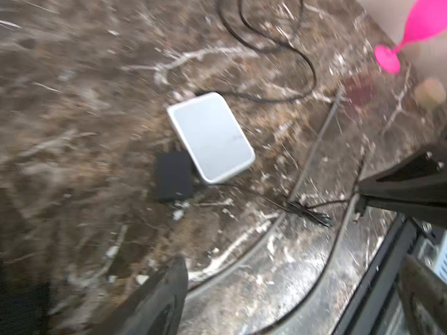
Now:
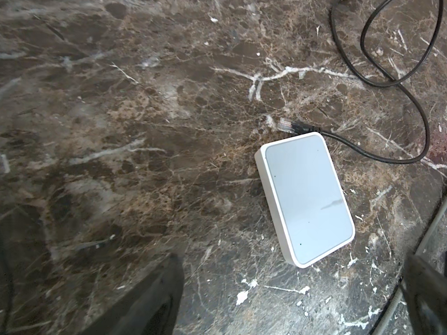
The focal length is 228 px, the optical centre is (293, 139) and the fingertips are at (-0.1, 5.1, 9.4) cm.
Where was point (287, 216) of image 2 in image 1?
[196, 152]
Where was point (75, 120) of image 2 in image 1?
[16, 127]
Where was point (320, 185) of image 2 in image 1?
[222, 127]
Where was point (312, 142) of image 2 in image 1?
[211, 100]
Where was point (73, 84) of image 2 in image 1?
[7, 103]
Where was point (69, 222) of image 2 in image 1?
[31, 192]
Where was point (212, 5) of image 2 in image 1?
[109, 21]
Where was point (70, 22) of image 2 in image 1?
out of view
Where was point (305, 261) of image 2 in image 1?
[214, 178]
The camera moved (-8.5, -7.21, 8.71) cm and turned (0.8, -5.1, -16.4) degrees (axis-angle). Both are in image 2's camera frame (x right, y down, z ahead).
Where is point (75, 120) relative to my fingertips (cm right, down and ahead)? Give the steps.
Match in image 1: (16, 127)
Lens distortion: small
With the camera's turn undone = (16, 127) rotated by (-0.8, 5.1, 16.4) degrees = (74, 64)
Shift in y = 64 - 120 = -56 px
Pixels from centre = 64 - 139 = -75 px
Depth = (focal length · move down - pixels from centre · move ahead) / shift = (228 · (-7.21) - (-75) · 8.71) / (-56) = (-1643.88 - (-653.25)) / (-56) = -990.63 / (-56) = 17.7 cm
Right of the camera = (x - centre x) · depth / focal length = (75 - 293) · 17.7 / 228 = -16.9 cm
Down from the camera = (y - centre y) · depth / focal length = (120 - 139) · 17.7 / 228 = -1.5 cm
From the fingertips = (right, down, depth) - fingertips = (-16.9, -1.5, 17.7) - (-0.1, 5.1, 9.4) = (-16.8, -6.6, 8.3) cm
Would the fingertips close on that exact spot? no
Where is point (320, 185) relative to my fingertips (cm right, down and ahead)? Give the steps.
Match in image 1: (222, 127)
Lens distortion: small
With the camera's turn undone = (222, 127) rotated by (-0.8, 5.1, 16.4) degrees = (249, 114)
Shift in x = 249 - 320 = -71 px
Pixels from centre = 249 - 293 = -44 px
Depth = (focal length · move right - pixels from centre · move ahead) / shift = (228 · (-8.5) - (-44) · 8.71) / (-71) = (-1938 - (-383.24)) / (-71) = -1554.76 / (-71) = 21.9 cm
Right of the camera ≈ 2.6 cm
Down from the camera ≈ 4.1 cm
From the fingertips = (right, down, depth) - fingertips = (2.6, 4.1, 21.9) - (-0.1, 5.1, 9.4) = (2.7, -1.0, 12.5) cm
Would the fingertips close on that exact spot? no
